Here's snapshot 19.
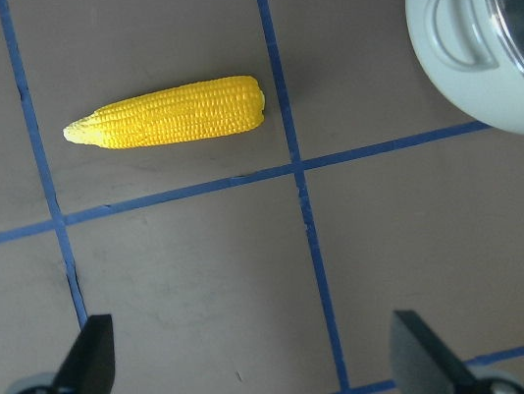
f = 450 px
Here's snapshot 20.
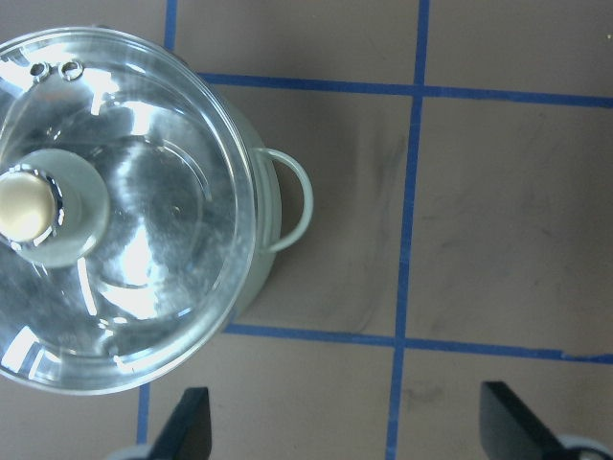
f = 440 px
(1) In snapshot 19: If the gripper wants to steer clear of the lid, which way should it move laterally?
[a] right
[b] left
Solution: [b]
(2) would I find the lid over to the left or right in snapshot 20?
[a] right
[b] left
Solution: [b]
